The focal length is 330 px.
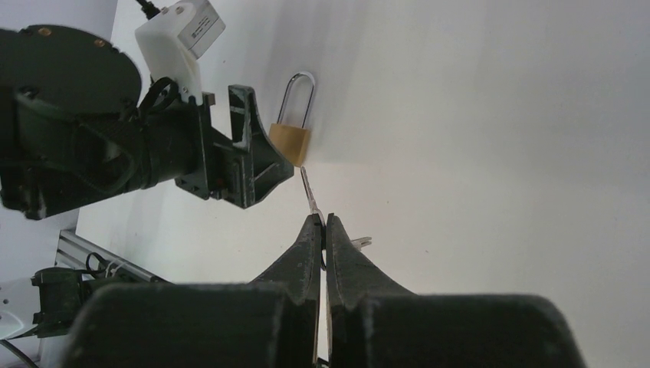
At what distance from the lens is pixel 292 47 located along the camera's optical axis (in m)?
0.423

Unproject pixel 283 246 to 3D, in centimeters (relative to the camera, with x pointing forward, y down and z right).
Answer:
(39.7, 7.5, -5.3)

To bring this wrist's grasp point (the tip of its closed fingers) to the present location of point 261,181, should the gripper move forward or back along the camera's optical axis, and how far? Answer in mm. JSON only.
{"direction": "forward", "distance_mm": 156}

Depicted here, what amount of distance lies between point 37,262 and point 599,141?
969 mm

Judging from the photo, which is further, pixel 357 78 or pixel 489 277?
pixel 357 78

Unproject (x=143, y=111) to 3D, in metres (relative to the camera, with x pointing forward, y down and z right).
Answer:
(0.249, -0.055, -0.140)

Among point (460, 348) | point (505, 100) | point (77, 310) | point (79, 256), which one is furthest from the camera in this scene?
point (79, 256)

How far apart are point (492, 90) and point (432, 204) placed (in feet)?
0.376

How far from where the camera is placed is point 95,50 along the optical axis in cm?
17.0

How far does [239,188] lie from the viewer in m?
0.276

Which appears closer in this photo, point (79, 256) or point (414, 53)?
point (414, 53)

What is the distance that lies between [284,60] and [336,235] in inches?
14.39

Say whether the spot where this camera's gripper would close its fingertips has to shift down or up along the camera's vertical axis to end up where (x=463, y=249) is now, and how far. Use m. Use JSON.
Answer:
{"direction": "down", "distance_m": 0.041}

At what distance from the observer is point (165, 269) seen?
20.30 inches

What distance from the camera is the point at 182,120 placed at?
0.853ft

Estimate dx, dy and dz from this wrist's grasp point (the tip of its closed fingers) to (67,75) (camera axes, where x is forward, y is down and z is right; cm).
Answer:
(0.7, -6.9, -12.3)

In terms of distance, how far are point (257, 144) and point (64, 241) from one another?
2.232 feet

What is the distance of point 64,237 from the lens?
0.712 metres

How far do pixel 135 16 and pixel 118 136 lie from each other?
62.7cm

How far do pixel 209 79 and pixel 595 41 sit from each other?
467mm

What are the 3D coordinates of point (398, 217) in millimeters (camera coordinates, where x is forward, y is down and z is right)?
(326, 33, 69)

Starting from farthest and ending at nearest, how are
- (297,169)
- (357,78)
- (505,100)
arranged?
1. (297,169)
2. (357,78)
3. (505,100)

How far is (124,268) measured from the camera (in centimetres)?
56.1

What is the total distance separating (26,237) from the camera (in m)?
0.680

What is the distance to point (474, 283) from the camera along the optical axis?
0.932 feet

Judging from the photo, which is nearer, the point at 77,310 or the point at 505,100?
the point at 505,100

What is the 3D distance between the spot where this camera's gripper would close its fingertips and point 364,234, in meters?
0.201
